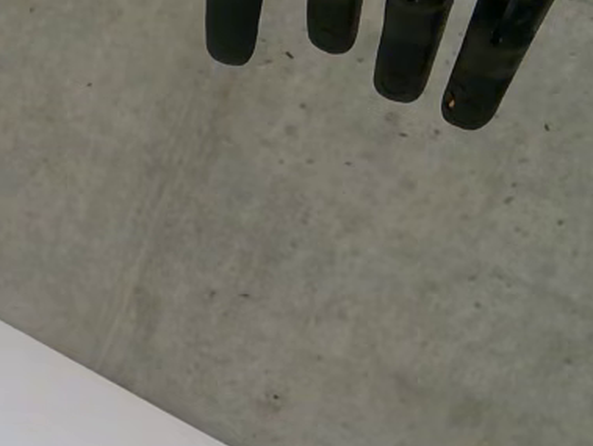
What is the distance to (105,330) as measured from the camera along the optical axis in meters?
0.72

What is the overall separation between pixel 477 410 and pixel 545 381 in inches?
2.78

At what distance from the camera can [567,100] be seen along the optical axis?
631mm

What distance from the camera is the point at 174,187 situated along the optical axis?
0.70 m

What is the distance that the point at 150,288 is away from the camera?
27.87 inches

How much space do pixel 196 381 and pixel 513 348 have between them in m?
0.34

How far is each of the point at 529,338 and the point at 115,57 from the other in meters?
0.54

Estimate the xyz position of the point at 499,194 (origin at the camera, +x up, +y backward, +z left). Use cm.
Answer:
(2.6, -64.2, -19.8)

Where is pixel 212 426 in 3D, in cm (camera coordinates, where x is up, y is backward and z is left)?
(-23.6, -69.5, 9.8)

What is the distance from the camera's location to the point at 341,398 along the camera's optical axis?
0.67 m

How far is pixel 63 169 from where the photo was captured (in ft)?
2.38

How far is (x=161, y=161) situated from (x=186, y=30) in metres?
0.15

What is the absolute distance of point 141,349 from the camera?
711 millimetres

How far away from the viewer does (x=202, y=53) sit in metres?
0.69

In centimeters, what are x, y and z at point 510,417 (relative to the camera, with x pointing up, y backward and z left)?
(-19.7, -64.3, -21.4)

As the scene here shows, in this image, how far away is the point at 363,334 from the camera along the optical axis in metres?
0.67

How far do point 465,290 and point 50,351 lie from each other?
1.591 feet

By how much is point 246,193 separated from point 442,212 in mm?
206
